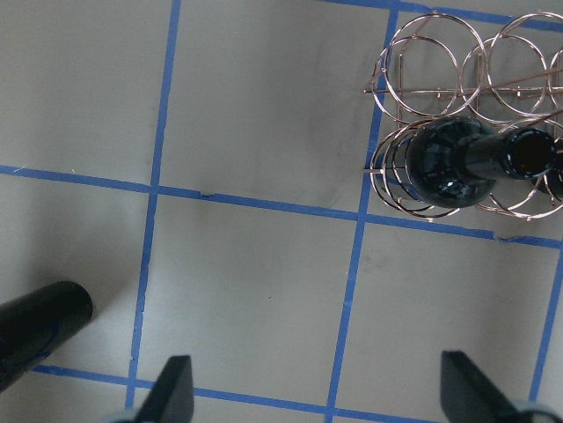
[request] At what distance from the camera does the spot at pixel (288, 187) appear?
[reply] About 47.2 cm.
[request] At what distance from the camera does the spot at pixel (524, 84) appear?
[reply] About 45.4 cm.
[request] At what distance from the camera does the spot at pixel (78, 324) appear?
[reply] About 45.6 cm.
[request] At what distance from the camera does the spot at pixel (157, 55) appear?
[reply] About 46.3 cm.
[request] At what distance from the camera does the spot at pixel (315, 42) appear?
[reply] About 45.7 cm.
